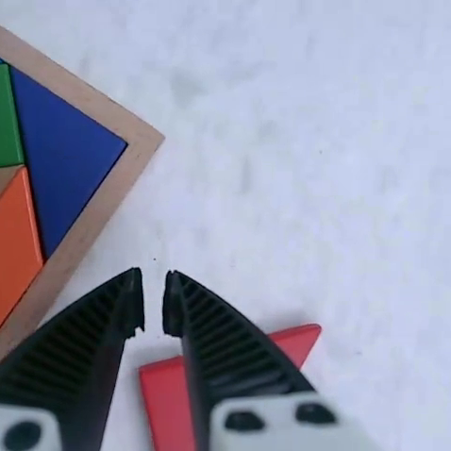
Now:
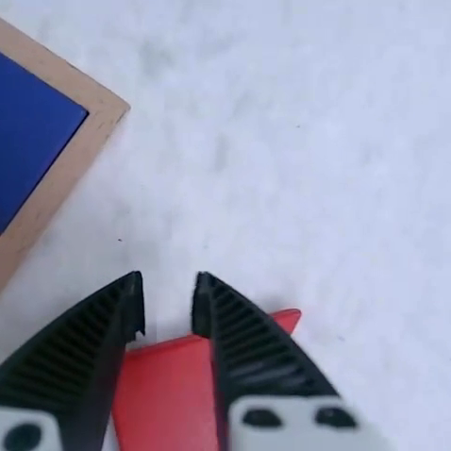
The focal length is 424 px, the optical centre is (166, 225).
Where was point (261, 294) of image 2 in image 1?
[285, 311]
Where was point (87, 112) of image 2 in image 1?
[126, 143]
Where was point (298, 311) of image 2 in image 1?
[318, 326]
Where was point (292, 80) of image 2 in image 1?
[314, 109]
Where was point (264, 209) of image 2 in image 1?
[287, 230]
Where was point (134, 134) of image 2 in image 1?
[168, 162]
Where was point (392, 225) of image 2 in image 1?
[407, 243]
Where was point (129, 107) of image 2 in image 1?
[164, 137]
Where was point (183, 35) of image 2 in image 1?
[213, 69]
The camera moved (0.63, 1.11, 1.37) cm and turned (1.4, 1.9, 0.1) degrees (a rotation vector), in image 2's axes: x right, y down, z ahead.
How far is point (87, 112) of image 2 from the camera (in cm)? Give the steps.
Same point in image 1: (126, 143)
Lens distortion: small
With the camera's turn undone = (126, 143) rotated by (-1.4, -1.9, -0.1) degrees = (112, 154)
Shift in y = 154 − 112 = 42 px
Pixels from centre = 154 − 225 = -71 px
Depth = (focal length × move down − pixels from centre × move ahead) ÷ shift = (424 × 1.11 − (-71) × 1.37) ÷ 42 = (470.64 − (-97.27)) ÷ 42 = 567.91 ÷ 42 = 13.5 cm
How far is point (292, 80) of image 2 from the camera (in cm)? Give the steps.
Same point in image 1: (314, 109)
Lens distortion: small
With the camera's turn undone = (314, 109) rotated by (-1.4, -1.9, -0.1) degrees = (297, 121)
Shift in y = 121 − 80 = 41 px
Pixels from centre = 121 − 225 = -104 px
Depth = (focal length × move down − pixels from centre × move ahead) ÷ shift = (424 × 1.11 − (-104) × 1.37) ÷ 41 = (470.64 − (-142.48)) ÷ 41 = 613.12 ÷ 41 = 15.0 cm
